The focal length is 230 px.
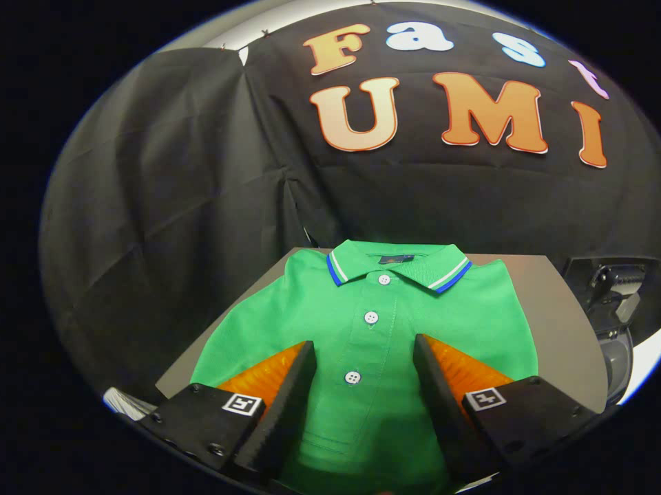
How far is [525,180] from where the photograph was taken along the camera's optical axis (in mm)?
521

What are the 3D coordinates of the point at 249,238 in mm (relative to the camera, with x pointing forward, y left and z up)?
(870, 327, 45)

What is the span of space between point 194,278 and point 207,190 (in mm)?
360

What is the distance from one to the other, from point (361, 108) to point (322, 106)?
0.16 meters

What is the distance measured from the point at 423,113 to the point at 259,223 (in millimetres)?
775

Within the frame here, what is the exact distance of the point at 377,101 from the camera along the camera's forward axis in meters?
0.62

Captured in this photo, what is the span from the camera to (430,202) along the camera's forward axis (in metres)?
0.76

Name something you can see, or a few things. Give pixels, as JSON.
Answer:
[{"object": "green polo shirt", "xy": [369, 323]}, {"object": "grey tabletop", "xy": [558, 323]}]

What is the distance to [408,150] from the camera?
0.68m

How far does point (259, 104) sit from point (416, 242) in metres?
1.02

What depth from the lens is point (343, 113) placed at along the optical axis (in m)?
0.70

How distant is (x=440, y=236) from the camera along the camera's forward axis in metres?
0.82

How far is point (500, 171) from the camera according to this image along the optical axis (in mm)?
558

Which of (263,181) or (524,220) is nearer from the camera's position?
(524,220)

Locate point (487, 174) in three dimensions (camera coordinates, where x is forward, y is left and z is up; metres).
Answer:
(0.590, -0.517, 0.297)

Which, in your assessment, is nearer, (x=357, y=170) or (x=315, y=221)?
(x=357, y=170)

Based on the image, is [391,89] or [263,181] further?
[263,181]

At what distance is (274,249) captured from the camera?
0.95 m
